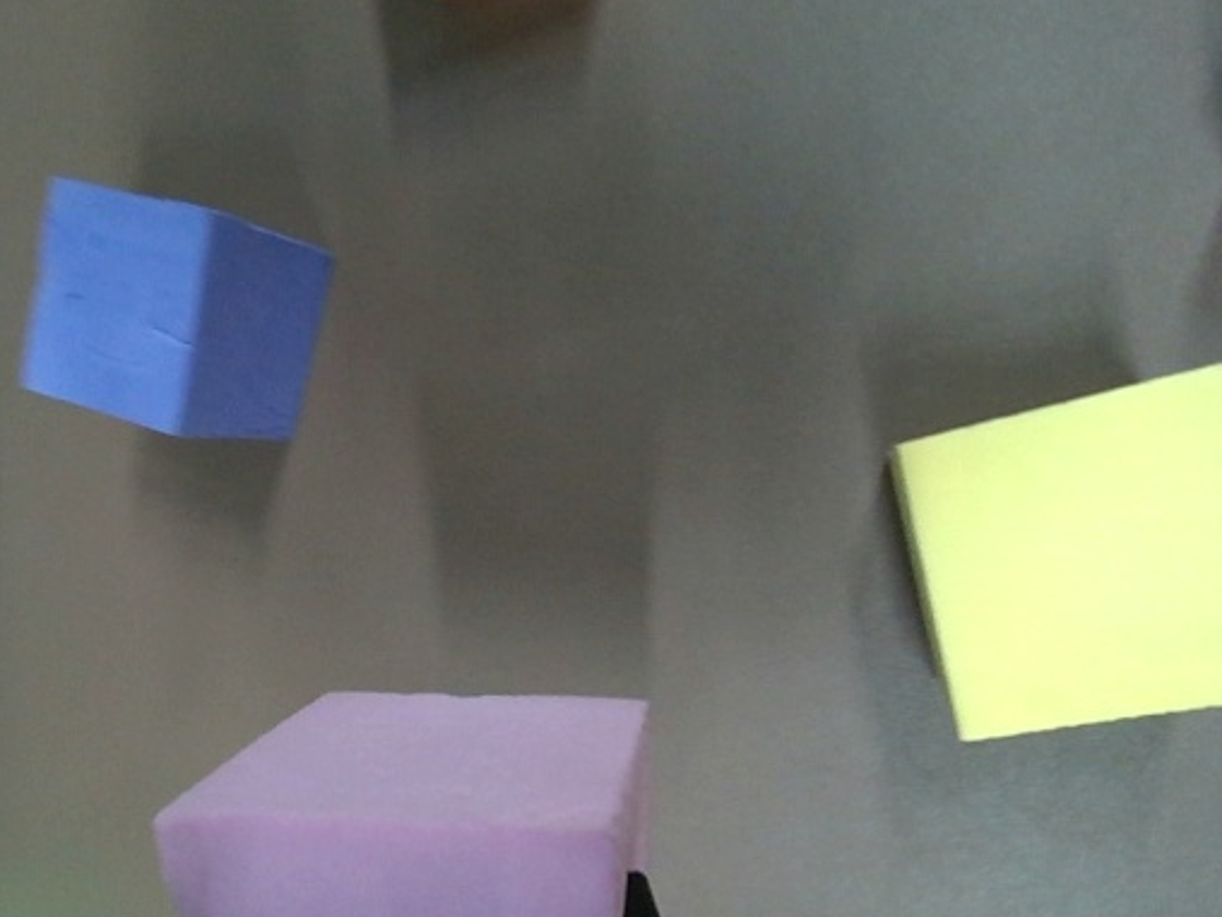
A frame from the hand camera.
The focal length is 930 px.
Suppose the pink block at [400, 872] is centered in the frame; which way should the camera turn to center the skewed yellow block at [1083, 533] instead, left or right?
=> right
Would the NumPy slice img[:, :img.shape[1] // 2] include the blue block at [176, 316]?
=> yes
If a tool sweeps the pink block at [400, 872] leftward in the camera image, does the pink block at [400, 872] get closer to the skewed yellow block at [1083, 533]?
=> no
